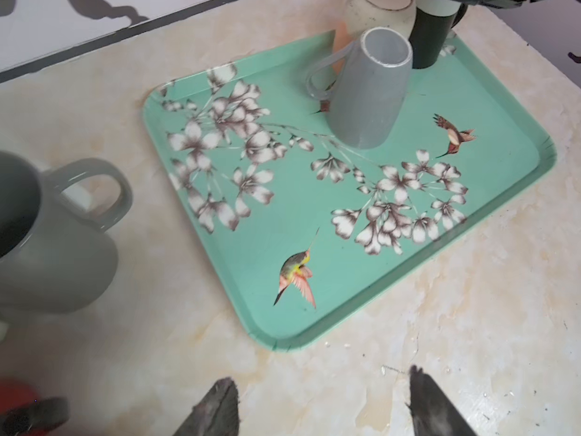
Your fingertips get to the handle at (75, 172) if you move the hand 16.6 cm left, 1.8 cm up and 14.2 cm forward.
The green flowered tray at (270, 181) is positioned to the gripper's left.
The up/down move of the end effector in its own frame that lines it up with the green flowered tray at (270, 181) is 3.5 cm down.
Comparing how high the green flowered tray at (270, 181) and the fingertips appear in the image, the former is higher.
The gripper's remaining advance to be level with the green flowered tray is 26.6 cm.
